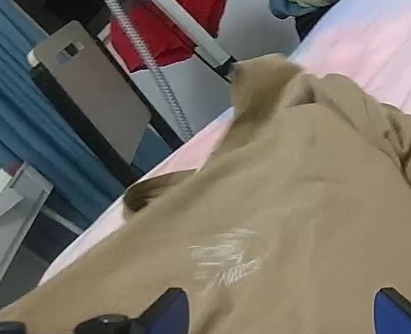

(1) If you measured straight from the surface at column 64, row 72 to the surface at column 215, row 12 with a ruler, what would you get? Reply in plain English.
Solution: Somewhere around 0.48 metres.
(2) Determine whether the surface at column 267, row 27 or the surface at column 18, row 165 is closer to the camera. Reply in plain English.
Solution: Pretty sure it's the surface at column 267, row 27.
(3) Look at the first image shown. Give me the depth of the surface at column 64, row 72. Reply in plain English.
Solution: Estimated at 1.07 metres.
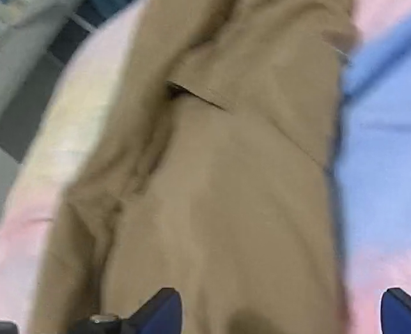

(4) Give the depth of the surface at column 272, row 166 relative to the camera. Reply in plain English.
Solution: It's roughly 0.24 metres from the lens.
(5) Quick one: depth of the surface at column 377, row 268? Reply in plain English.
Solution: That's 0.19 metres.
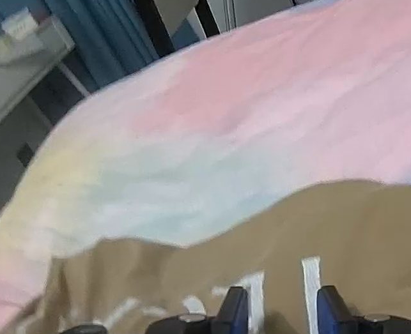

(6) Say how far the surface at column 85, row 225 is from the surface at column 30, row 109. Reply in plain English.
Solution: I get 1.98 metres.
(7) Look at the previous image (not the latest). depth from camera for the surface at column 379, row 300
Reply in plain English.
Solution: Depth: 0.18 metres.
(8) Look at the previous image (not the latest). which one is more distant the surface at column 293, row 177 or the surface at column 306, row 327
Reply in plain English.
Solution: That's the surface at column 293, row 177.
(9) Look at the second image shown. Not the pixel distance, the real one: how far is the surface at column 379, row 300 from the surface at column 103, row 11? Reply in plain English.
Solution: Close to 2.20 metres.
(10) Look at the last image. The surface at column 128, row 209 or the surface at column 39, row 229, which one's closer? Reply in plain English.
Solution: The surface at column 128, row 209 is nearer.
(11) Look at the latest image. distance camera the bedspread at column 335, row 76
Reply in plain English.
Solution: Approximately 0.38 metres.
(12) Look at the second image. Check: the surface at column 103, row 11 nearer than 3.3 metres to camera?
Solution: yes
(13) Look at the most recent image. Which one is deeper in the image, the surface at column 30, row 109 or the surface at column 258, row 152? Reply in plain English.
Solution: The surface at column 30, row 109 is further away.
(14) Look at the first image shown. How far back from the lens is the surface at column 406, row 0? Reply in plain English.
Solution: It's 0.37 metres away.
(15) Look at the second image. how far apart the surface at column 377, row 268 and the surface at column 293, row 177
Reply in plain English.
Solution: Straight line: 0.06 metres.
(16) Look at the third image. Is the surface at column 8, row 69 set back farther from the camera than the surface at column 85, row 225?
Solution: yes
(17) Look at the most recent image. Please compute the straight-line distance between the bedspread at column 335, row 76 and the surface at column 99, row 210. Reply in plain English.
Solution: 0.23 metres or so.
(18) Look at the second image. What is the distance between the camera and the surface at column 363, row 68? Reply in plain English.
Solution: About 0.27 metres.
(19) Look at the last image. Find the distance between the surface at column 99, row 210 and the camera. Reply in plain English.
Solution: About 0.41 metres from the camera.
